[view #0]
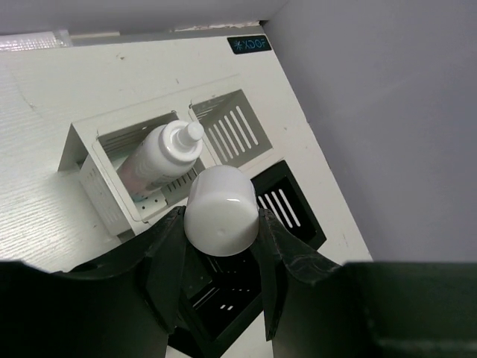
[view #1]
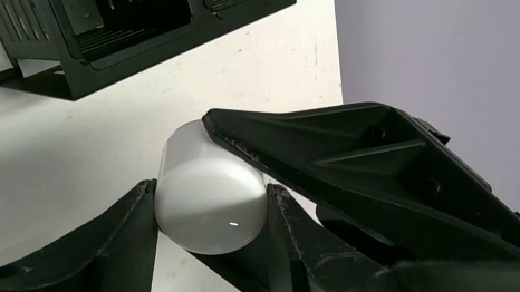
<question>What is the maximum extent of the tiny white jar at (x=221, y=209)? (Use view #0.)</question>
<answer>Approximately 46 millimetres</answer>
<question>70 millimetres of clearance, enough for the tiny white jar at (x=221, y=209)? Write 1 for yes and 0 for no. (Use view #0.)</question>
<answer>1</answer>
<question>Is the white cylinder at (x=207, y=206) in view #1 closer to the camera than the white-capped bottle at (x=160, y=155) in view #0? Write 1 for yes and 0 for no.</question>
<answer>1</answer>
